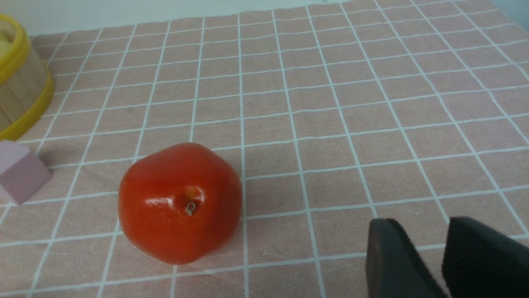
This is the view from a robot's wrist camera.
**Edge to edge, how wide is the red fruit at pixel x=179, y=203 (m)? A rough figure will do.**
0.08 meters.

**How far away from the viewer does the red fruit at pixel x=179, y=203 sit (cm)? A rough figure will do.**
21 centimeters.

